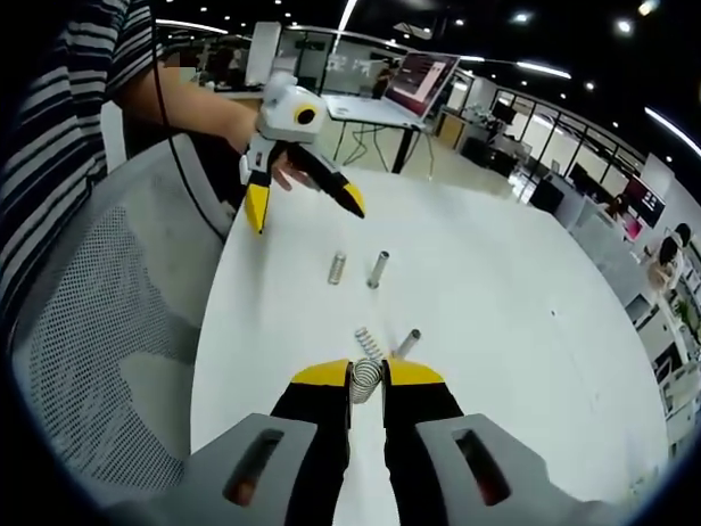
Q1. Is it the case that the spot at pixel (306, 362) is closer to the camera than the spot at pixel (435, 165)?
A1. yes

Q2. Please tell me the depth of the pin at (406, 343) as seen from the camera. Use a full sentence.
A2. The distance between the camera and the pin at (406, 343) comes out to 0.223 m.

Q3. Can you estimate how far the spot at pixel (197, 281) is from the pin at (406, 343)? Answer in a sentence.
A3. The 3D distance between the pin at (406, 343) and the spot at pixel (197, 281) comes to 0.269 m.

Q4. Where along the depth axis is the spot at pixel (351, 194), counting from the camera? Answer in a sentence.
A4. From where the picture was taken, the spot at pixel (351, 194) is about 0.294 m away.

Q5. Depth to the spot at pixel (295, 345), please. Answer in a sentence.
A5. The estimated depth of the spot at pixel (295, 345) from the camera is 0.244 m.

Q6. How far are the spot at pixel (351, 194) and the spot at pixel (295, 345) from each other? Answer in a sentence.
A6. The spot at pixel (295, 345) lies at a distance from the spot at pixel (351, 194) of about 0.191 m.

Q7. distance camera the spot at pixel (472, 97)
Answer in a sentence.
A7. The photo places the spot at pixel (472, 97) at a depth of 4.340 m.

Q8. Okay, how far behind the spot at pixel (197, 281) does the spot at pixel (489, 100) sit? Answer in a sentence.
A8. Subtracting the depth of the spot at pixel (197, 281) from that of the spot at pixel (489, 100) gives 4.034 m.

